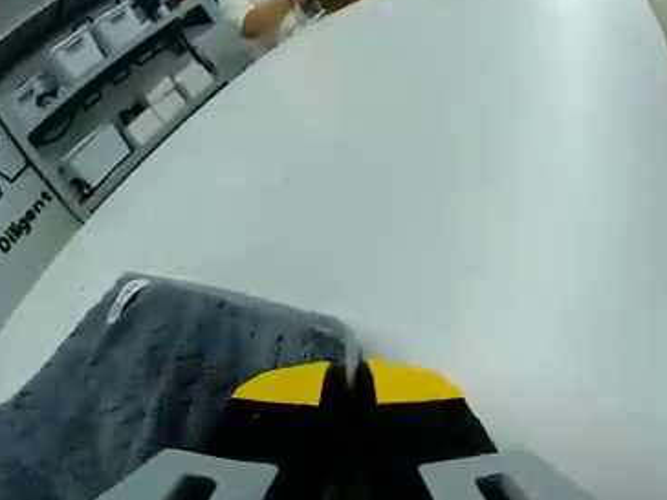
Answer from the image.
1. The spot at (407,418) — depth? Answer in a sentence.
It's about 3.1 inches away.
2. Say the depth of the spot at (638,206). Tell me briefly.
4.3 inches, roughly.
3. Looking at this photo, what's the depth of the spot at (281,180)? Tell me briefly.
About 12.4 inches.
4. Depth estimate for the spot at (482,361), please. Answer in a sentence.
The spot at (482,361) sits about 4.6 inches away.
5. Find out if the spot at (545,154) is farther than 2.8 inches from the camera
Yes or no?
Yes
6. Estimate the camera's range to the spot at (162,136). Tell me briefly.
Close to 83.6 inches.
